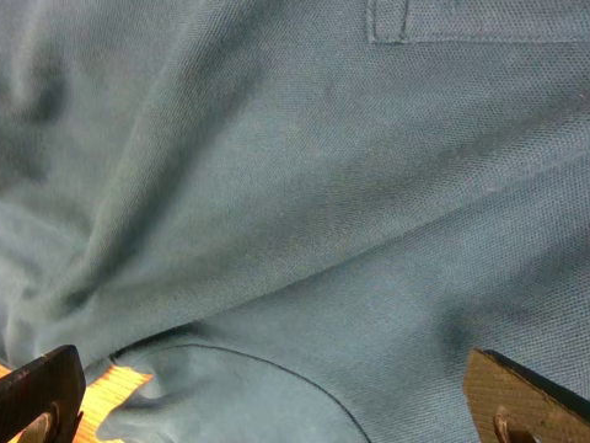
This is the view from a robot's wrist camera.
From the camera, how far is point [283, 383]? around 20.9cm
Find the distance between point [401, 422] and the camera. around 18.4cm
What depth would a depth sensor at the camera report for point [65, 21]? around 20.6cm
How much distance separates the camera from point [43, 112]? around 22.9cm
